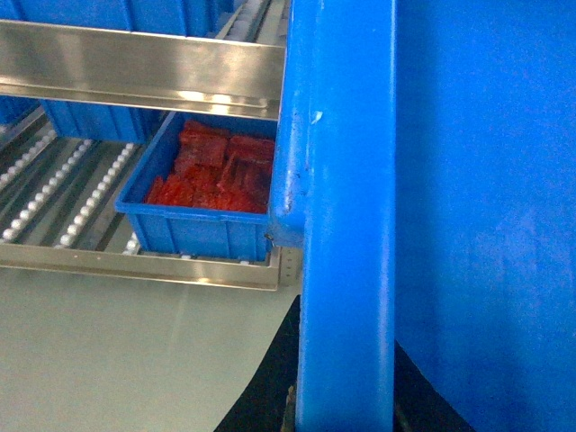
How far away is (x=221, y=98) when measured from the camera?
49.4 cm

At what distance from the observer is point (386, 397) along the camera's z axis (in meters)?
0.06

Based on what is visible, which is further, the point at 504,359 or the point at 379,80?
the point at 504,359

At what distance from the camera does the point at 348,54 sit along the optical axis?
6.9 cm

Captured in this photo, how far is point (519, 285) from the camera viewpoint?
0.711 ft

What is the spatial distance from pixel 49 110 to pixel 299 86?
4.609 ft

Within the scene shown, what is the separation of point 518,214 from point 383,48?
0.652ft

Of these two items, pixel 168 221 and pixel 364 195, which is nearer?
pixel 364 195

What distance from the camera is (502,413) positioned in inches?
7.89

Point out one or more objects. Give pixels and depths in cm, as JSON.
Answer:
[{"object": "smaller blue box", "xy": [202, 193], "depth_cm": 98.0}, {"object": "higher shelf bar", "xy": [136, 67], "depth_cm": 44.7}]

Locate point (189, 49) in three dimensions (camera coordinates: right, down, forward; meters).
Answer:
(-0.127, -0.207, 0.432)

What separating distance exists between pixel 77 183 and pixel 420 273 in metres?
1.28

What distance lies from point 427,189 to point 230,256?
0.76m

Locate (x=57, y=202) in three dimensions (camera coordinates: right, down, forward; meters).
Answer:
(-0.753, -0.067, 1.142)

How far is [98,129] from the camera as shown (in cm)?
121.8

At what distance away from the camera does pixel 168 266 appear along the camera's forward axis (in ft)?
3.04

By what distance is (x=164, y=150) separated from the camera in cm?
103.0

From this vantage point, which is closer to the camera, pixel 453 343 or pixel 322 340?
pixel 322 340
